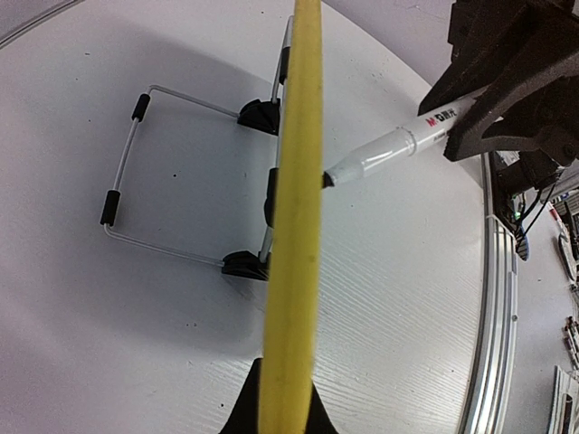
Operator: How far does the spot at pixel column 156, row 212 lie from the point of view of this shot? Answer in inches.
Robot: Approx. 9.2 inches
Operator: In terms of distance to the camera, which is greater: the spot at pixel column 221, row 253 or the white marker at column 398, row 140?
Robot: The spot at pixel column 221, row 253
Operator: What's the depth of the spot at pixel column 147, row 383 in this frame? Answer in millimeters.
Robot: Approx. 182 millimeters
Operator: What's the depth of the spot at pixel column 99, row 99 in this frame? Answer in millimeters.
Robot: Approx. 248 millimeters
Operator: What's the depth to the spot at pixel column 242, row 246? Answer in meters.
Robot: Approx. 0.257 meters
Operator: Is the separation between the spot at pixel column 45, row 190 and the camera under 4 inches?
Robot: No
